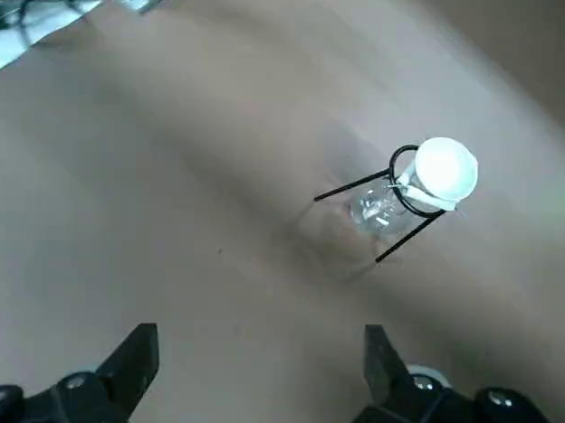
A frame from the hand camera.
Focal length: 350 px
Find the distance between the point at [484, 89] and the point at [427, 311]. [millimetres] It's about 467 mm.
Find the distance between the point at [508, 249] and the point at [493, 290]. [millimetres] It's about 83 mm.
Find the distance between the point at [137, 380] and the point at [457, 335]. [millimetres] It's about 478 mm.
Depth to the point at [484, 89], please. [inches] 26.6 in.
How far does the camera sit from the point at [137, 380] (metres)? Roughly 0.119 m from the viewpoint.
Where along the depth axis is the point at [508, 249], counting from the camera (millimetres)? I'd estimate 567 mm.
